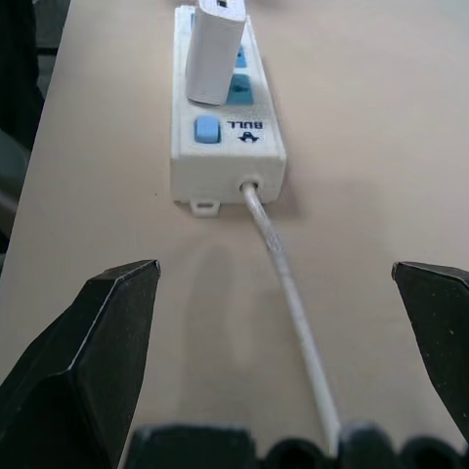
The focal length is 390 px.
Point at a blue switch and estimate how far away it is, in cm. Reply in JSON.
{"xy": [206, 124], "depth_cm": 18.0}
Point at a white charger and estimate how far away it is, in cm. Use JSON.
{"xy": [219, 19], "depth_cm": 16.3}
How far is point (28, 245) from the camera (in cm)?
17.3
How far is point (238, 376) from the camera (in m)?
0.148
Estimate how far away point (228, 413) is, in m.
0.139
